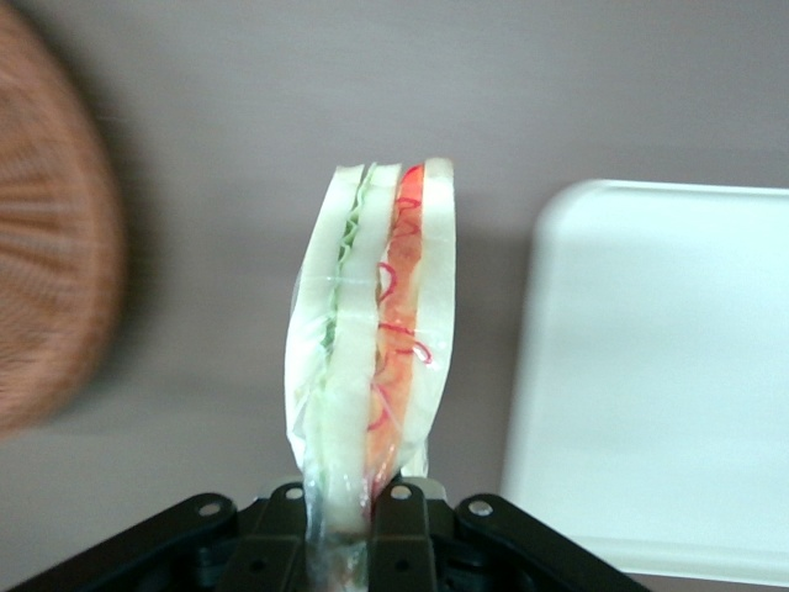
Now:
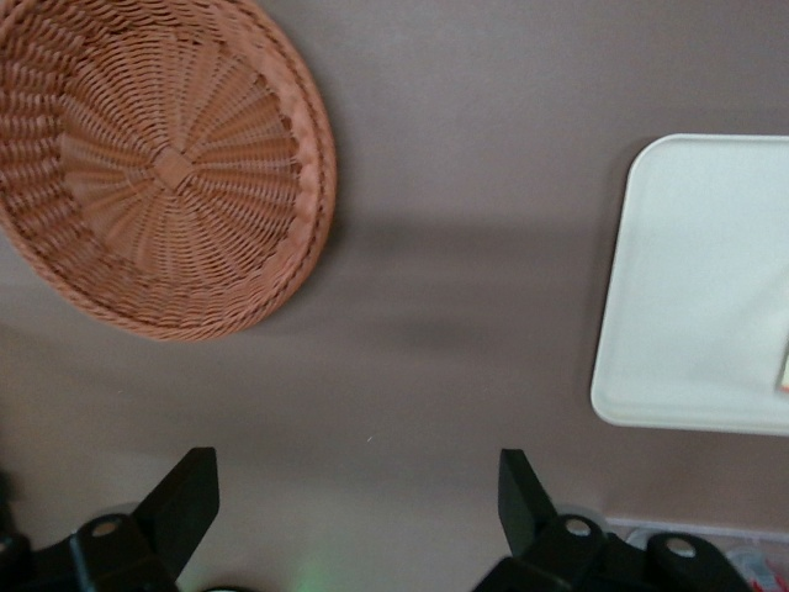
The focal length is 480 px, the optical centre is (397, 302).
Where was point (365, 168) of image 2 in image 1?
[188, 217]
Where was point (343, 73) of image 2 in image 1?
[147, 85]
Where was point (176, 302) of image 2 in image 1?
out of view
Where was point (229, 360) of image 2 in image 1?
[25, 468]
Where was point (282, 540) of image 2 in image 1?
out of view
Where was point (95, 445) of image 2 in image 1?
out of view
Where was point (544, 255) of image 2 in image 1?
hidden
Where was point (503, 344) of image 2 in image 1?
hidden
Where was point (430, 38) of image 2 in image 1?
[266, 40]
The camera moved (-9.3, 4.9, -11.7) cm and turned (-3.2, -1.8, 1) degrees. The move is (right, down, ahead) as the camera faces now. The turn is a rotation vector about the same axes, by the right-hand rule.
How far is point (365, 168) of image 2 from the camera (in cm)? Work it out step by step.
Same point in image 1: (188, 217)
Lens distortion: small
Without the rotation = (188, 217) rotated by (3.2, 1.8, -1) degrees = (202, 194)
Disparity in x = 202 - 365 = -163 px
Pixels from centre = 202 - 397 = -195 px
Depth = (focal length * move right - pixels from centre * move ahead) / disparity = (480 * (-9.3) - (-195) * (-11.7)) / (-163) = (-4464 - 2281.5) / (-163) = -6745.5 / (-163) = 41.4 cm
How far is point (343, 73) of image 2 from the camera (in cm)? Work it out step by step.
Same point in image 1: (147, 85)
Lens distortion: small
Without the rotation = (147, 85) rotated by (3.2, 1.8, -1) degrees = (155, 60)
Disparity in x = 155 - 343 = -188 px
Pixels from centre = 155 - 397 = -242 px
Depth = (focal length * move right - pixels from centre * move ahead) / disparity = (480 * (-9.3) - (-242) * (-11.7)) / (-188) = (-4464 - 2831.4) / (-188) = -7295.4 / (-188) = 38.8 cm
